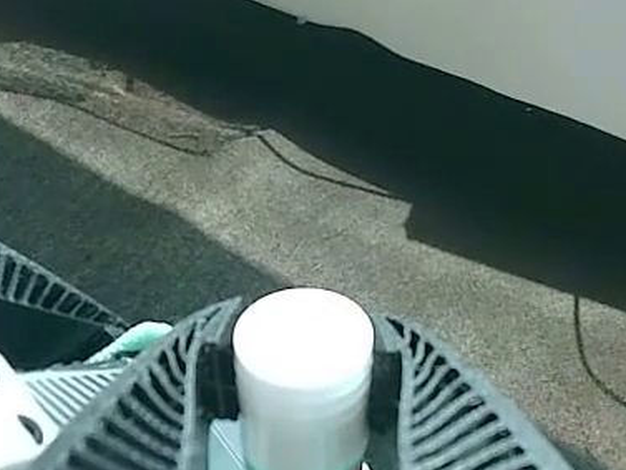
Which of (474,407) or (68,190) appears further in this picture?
(68,190)

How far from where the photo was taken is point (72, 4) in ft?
1.958

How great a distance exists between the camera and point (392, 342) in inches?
4.72

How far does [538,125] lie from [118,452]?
0.449m

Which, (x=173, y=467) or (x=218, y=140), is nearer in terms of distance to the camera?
(x=173, y=467)

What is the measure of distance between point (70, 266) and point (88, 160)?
8.5 centimetres

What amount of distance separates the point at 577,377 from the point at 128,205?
27.8 centimetres

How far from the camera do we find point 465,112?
507 millimetres

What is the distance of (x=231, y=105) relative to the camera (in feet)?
1.704

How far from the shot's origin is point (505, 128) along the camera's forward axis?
1.625 feet

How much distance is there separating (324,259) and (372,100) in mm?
137

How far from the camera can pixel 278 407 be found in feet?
0.374

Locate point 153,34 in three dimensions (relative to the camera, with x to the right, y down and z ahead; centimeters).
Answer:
(-12.1, -15.2, 56.8)

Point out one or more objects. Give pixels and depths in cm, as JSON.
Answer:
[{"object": "glue stick", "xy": [299, 424], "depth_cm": 11.5}]

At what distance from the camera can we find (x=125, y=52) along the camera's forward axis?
1.831 ft

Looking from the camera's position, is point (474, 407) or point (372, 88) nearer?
point (474, 407)

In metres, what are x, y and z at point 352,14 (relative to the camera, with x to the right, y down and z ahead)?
(0.026, -0.142, 0.477)

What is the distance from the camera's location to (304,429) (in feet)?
0.380
